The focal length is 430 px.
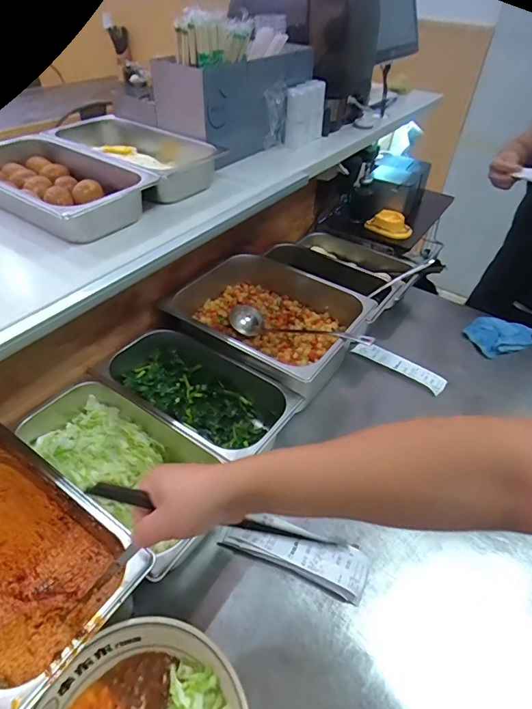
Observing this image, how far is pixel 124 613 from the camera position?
1.744ft

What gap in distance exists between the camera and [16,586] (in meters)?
0.481

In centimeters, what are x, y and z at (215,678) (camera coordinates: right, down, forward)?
(-5.0, 31.7, 42.0)

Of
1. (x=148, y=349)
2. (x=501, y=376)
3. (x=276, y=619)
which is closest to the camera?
(x=276, y=619)

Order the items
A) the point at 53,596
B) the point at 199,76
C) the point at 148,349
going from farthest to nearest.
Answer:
1. the point at 148,349
2. the point at 199,76
3. the point at 53,596

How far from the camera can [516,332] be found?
3.176ft

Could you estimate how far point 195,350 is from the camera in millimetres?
776

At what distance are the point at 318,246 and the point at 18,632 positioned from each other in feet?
3.221

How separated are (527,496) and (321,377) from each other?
489 mm

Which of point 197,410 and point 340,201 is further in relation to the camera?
point 340,201

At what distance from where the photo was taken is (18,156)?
2.393 ft

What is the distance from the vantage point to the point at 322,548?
0.598 m

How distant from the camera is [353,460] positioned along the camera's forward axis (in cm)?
33.5

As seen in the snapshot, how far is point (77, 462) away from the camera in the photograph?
2.078 ft

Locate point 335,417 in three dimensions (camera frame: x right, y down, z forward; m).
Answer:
(0.125, 0.114, 0.774)

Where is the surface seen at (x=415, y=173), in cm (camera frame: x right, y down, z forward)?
(36.7, -44.5, 105.6)

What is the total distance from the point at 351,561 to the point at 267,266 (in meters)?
0.552

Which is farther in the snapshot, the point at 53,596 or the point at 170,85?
the point at 170,85

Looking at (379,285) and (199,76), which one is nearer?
(199,76)

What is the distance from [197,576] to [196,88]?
742mm

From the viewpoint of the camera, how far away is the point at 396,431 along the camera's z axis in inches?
13.36

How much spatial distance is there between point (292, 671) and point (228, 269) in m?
0.682
